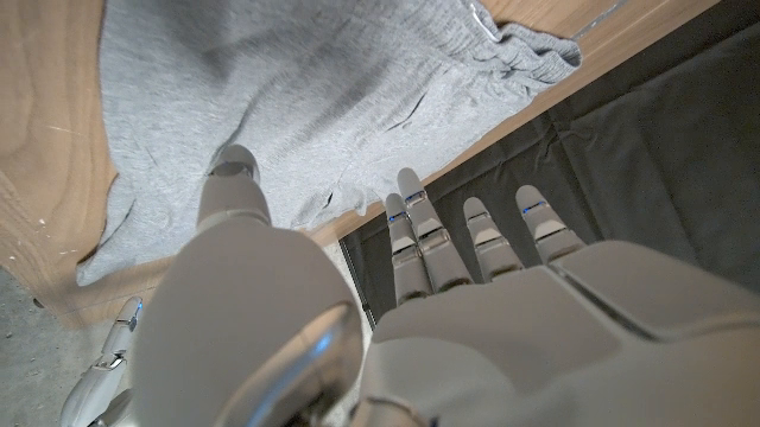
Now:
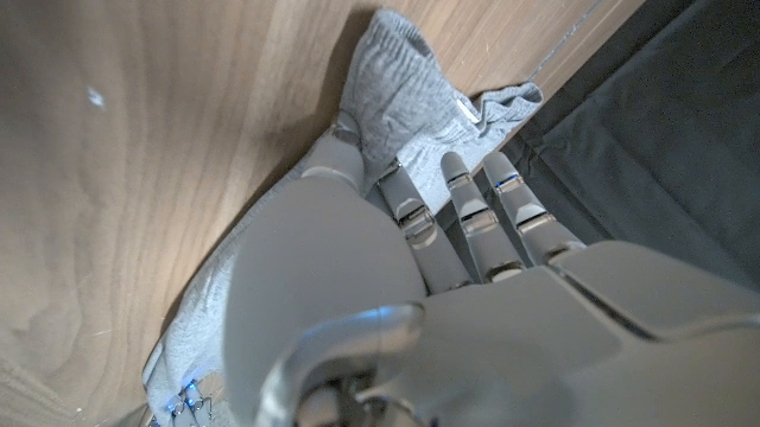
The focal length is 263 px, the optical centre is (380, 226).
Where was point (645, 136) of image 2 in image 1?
[675, 148]
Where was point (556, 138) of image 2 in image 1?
[585, 126]
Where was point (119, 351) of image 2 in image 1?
[82, 167]
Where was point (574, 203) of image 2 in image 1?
[579, 198]
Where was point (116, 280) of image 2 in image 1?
[74, 61]
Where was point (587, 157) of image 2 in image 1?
[609, 154]
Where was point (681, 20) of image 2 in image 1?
out of view
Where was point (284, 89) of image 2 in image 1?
out of view
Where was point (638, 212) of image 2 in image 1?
[639, 224]
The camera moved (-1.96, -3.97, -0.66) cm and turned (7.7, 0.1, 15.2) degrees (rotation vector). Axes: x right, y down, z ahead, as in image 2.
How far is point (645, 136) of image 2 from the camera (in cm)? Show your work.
Same point in image 1: (675, 148)
Lens distortion: small, but non-square pixels can throw off triangulation
Depth ≈ 47.2 cm
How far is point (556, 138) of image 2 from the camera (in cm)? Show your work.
Same point in image 1: (585, 126)
Lens distortion: small, but non-square pixels can throw off triangulation
Depth ≈ 54.8 cm
